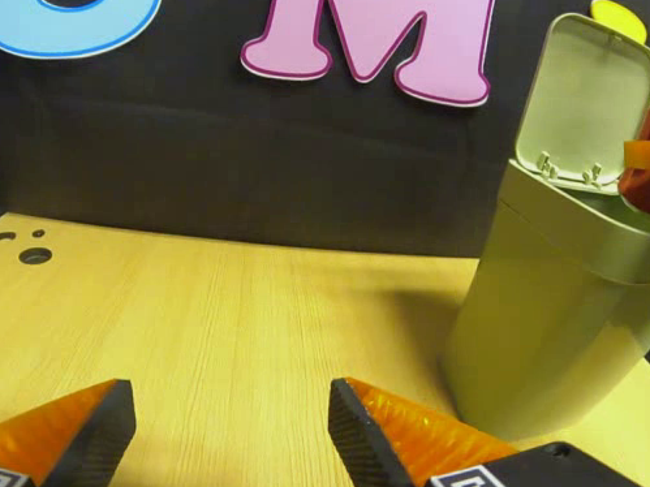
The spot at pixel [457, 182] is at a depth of 63 cm.
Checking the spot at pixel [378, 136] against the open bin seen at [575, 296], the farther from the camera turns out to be the spot at pixel [378, 136].
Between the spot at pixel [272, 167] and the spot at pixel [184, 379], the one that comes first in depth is the spot at pixel [184, 379].
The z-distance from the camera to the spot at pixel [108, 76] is 45 cm.
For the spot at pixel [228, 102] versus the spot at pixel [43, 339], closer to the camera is the spot at pixel [43, 339].
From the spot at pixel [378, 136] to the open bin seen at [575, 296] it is 38 cm.
